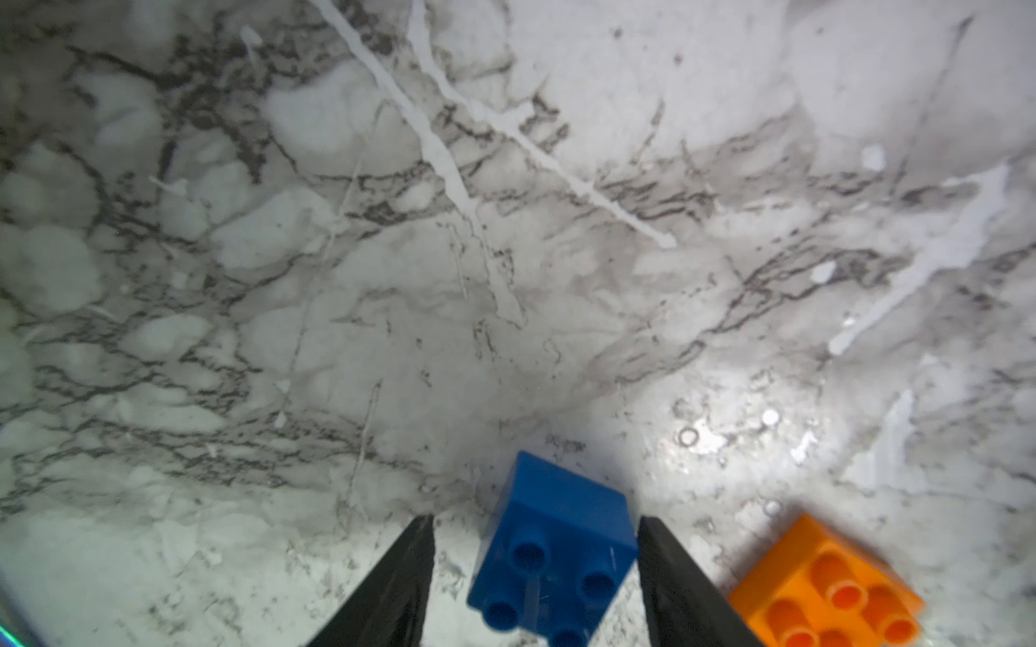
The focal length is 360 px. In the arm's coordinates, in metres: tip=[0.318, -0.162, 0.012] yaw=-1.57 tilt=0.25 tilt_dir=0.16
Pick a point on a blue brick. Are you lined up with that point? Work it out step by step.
Blue brick: pixel (551, 551)
Spot straight below the gripper: (530, 534)
Error right in the image ≈ 0.005 m
Error up in the image ≈ 0.013 m (measured parallel to the ground, though from here the point appears below the landing spot)
Image right, in the arm's axes = (cos(yaw), sin(yaw)) = (cos(-1.57), sin(-1.57)) = (0.001, -1.000)
Image up, in the arm's axes = (-sin(yaw), cos(yaw)) = (1.000, 0.001)
Move = error right × image right + error up × image up = 0.005 × (0.001, -1.000) + 0.013 × (1.000, 0.001) = (0.013, -0.005) m
Goal = tip + move = (0.318, -0.162) + (0.013, -0.005) = (0.331, -0.167) m
Length of the move = √(0.013² + (-0.005)²) = 0.014 m
Lined up (within 0.02 m)? 0.014 < 0.02, so yes
